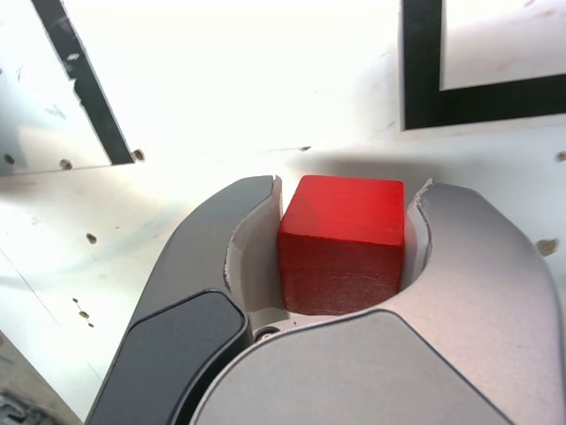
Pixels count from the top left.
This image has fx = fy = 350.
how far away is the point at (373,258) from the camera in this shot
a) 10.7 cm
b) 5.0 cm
a
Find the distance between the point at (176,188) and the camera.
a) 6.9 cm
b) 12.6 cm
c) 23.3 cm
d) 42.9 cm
c
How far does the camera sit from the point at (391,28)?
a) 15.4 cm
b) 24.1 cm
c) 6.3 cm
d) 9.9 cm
a
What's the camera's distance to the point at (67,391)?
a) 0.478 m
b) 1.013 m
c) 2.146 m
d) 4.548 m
a
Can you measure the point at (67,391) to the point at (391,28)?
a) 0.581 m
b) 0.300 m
a
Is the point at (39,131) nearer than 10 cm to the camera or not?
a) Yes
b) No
b
